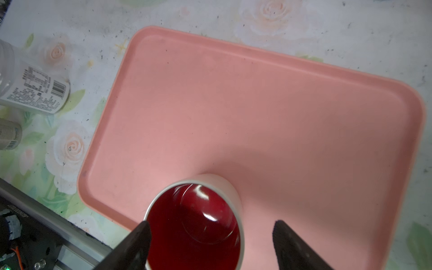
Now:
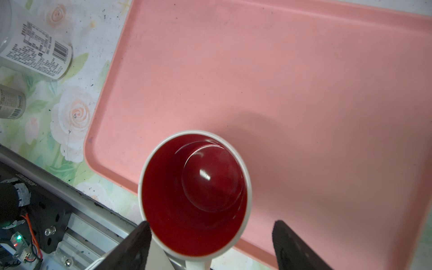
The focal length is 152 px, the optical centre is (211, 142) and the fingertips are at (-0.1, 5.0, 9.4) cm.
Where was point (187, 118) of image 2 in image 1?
[176, 155]
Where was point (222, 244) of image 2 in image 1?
out of view
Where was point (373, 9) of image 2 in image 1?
[335, 67]
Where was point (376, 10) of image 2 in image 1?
[338, 69]
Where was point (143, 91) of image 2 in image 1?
[136, 127]
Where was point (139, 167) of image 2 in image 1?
[131, 201]
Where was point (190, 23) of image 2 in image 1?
[180, 68]
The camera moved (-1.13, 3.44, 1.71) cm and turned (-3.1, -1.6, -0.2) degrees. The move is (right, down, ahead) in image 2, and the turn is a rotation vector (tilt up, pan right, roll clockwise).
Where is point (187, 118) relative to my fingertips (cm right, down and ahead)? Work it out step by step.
In image 1: (176, 155)
Lens distortion: small, but non-square pixels can throw off triangulation
Depth by eye: about 19.6 cm
Right of the camera: about -3.1 cm
Down from the camera: about -2.9 cm
From the fingertips = (right, down, depth) - fingertips = (-3.1, -2.9, 19.6) - (-0.1, 5.0, 9.4) = (-3.0, -7.9, 10.2) cm
If I closed now, would that point be between the fingertips? no
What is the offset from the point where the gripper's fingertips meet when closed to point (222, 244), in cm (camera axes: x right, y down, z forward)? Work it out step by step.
In image 1: out of view, so can't triangulate
Depth by eye: about 10.1 cm
Right of the camera: about 0.7 cm
Down from the camera: about 6.3 cm
From the fingertips = (right, down, depth) - fingertips = (0.7, 6.3, 10.1) - (-0.1, 5.0, 9.4) = (0.8, 1.3, 0.7) cm
If I closed now, would that point be between the fingertips? maybe
